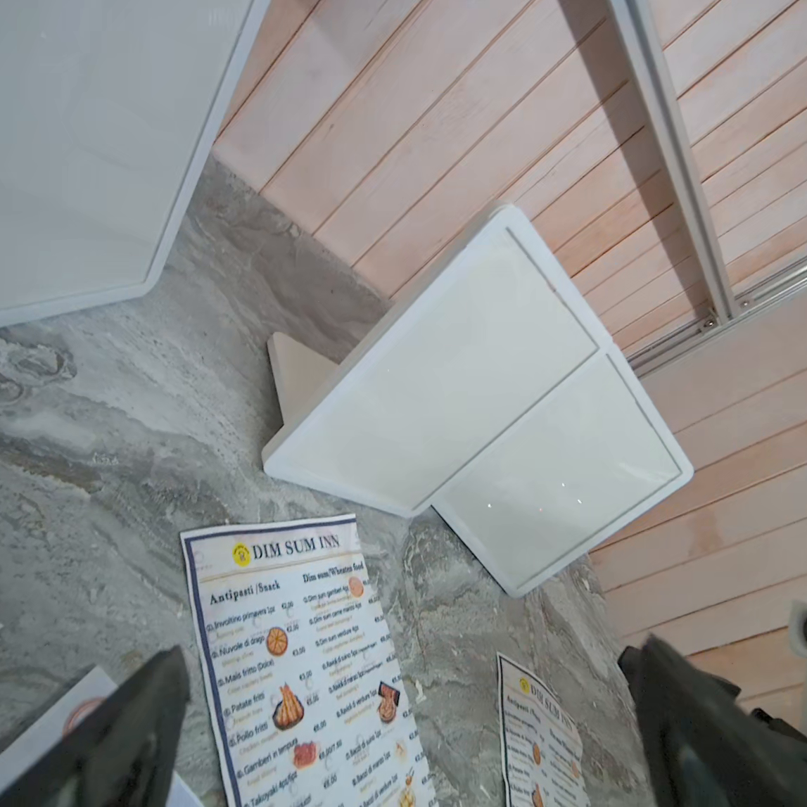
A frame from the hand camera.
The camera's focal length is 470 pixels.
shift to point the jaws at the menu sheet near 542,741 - Right 114 mm, down 346 mm
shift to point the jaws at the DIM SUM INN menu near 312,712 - Left 54 mm, down 174 mm
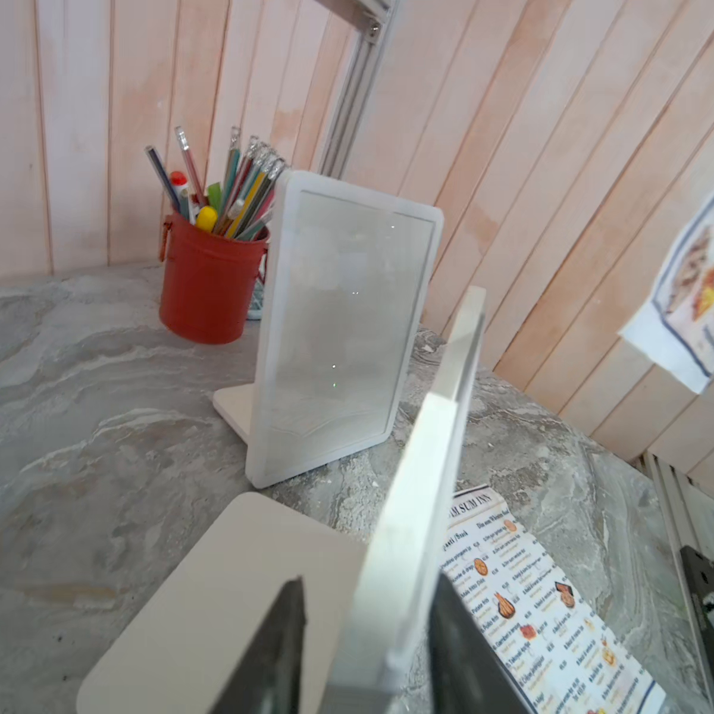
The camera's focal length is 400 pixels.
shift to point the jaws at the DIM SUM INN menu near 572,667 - Right 161 mm, down 248 mm
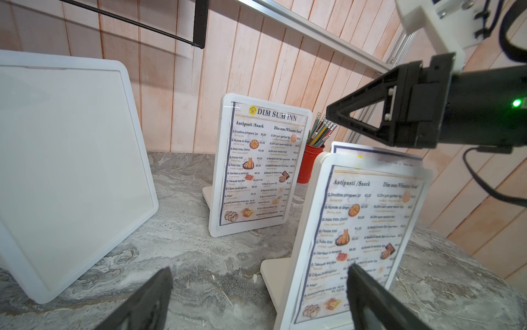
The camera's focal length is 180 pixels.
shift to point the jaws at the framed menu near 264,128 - Right 8 mm, up 13 mm
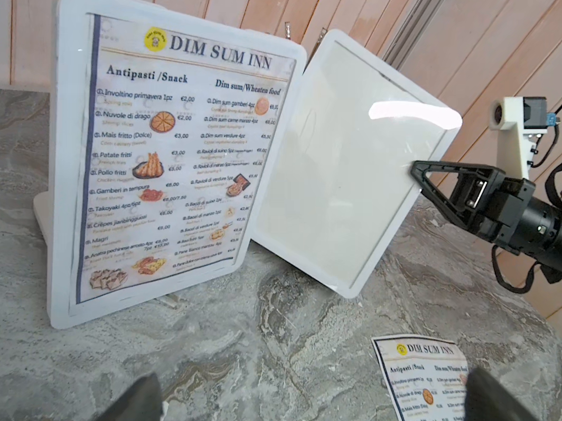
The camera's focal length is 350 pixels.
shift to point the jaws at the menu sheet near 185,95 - Left 83 mm, up 33 mm
